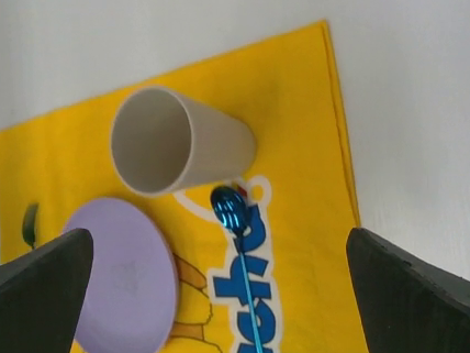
(1) Must the jaws be moved left so they line up with the purple plate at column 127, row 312?
[A] Yes [B] No
Solution: A
(2) How much left-right adjustment before the fingers are lined up with the blue spoon?
Solution: right 6 mm
(3) How far would my fingertips travel in a straight line to get to the beige cup?
[A] 414 mm [B] 629 mm [C] 273 mm
Solution: C
(4) Tell me whether the jaws would still fall short of the purple plate once pushed 200 mm along their axis.
[A] No [B] Yes
Solution: A
(5) would 90 mm of forward travel leave the gripper short of the blue spoon
[A] Yes [B] No
Solution: A
